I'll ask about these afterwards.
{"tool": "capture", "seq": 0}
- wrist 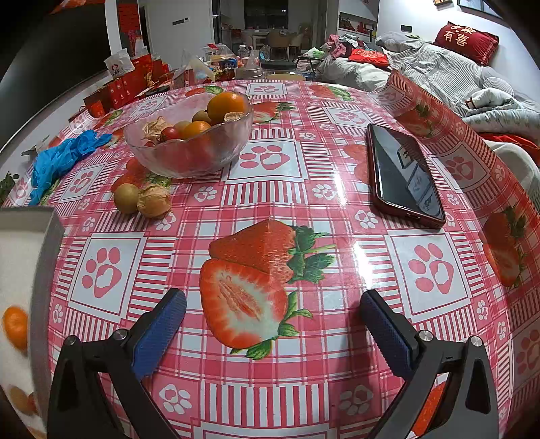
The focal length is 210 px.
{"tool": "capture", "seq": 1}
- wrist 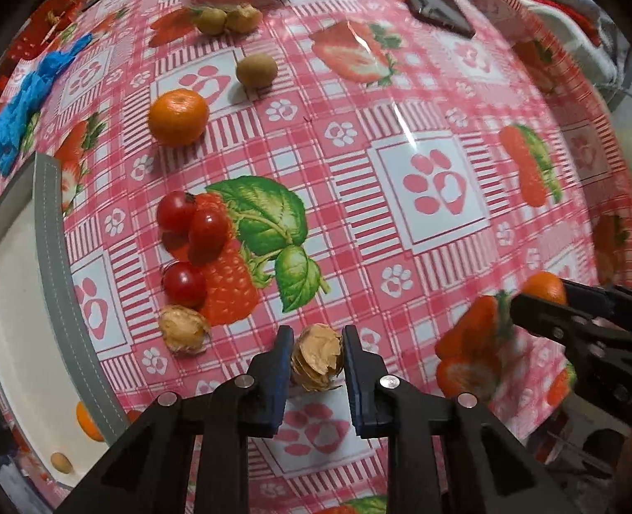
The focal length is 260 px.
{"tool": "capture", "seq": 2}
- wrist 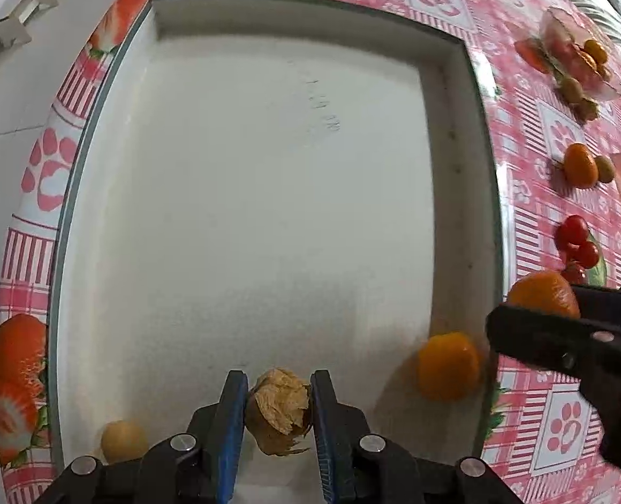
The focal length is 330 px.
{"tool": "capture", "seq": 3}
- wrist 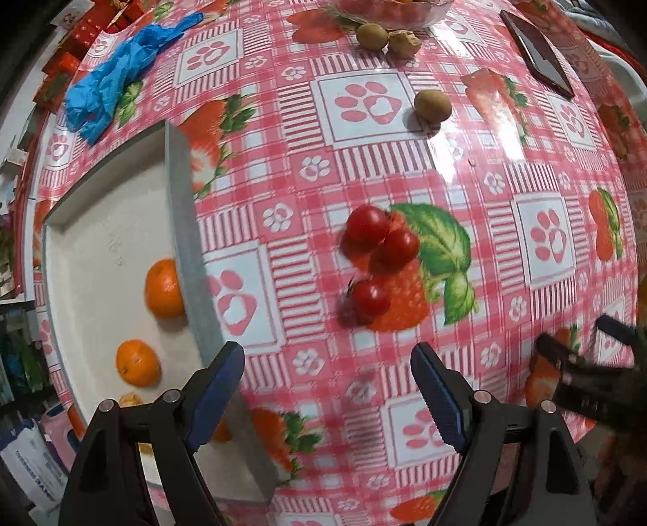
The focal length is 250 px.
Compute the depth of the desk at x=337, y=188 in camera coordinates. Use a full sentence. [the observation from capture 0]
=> As far as I can tell, the desk at x=337, y=188 is 6.6 in from the camera.
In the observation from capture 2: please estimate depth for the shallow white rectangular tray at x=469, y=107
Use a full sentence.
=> Seen from the camera, the shallow white rectangular tray at x=469, y=107 lies at a depth of 7.0 in.
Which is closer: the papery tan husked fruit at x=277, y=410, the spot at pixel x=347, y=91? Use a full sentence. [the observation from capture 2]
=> Out of the papery tan husked fruit at x=277, y=410 and the spot at pixel x=347, y=91, closest to the camera is the papery tan husked fruit at x=277, y=410.
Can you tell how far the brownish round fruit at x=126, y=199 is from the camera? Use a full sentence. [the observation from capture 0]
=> The depth at the brownish round fruit at x=126, y=199 is 5.5 in.
